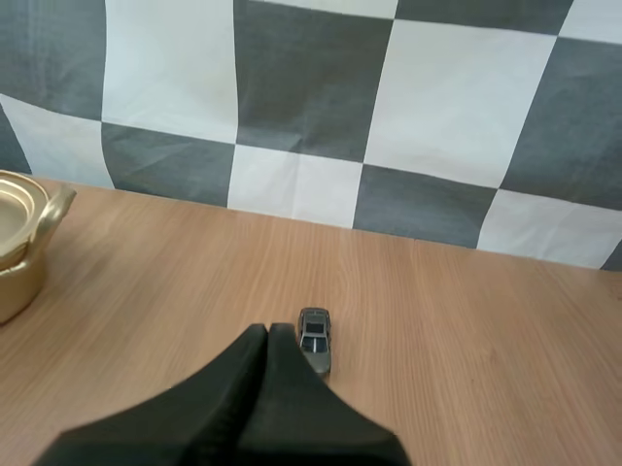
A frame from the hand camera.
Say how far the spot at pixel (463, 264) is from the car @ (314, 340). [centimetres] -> About 23.1cm.
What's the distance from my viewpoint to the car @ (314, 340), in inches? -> About 11.4in.
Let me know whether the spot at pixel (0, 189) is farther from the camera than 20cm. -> Yes.
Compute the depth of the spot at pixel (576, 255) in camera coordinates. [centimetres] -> About 45.7cm.
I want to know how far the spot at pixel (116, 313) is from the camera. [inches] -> About 12.2in.
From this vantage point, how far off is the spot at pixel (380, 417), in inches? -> About 10.5in.
